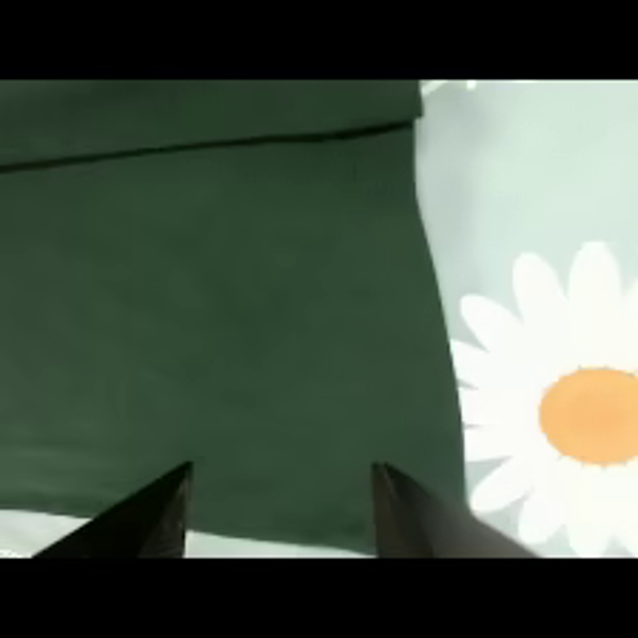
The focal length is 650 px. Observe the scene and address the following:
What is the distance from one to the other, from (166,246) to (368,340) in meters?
0.090

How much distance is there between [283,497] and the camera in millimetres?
290

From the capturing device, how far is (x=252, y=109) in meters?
0.222

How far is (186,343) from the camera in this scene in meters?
0.277

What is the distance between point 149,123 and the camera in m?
0.240

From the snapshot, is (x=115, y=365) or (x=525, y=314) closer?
(x=525, y=314)

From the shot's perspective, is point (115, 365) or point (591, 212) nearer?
point (591, 212)

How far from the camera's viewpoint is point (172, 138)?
0.786 feet

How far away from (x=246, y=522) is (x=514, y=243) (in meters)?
0.177

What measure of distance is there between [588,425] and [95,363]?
20.7 cm

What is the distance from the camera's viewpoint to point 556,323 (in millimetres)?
210

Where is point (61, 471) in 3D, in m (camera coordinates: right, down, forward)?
(-0.114, 0.062, 0.347)

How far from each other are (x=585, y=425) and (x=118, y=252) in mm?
190

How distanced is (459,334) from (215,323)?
0.322 feet

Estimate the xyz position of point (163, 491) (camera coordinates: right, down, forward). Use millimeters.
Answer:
(-29, 35, 168)

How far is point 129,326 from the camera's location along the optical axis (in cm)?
28.5

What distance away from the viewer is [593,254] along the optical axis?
19.8cm

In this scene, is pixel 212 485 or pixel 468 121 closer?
pixel 468 121

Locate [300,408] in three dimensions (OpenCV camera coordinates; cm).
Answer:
(1.0, 2.2, 26.5)

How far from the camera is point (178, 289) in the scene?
268 mm
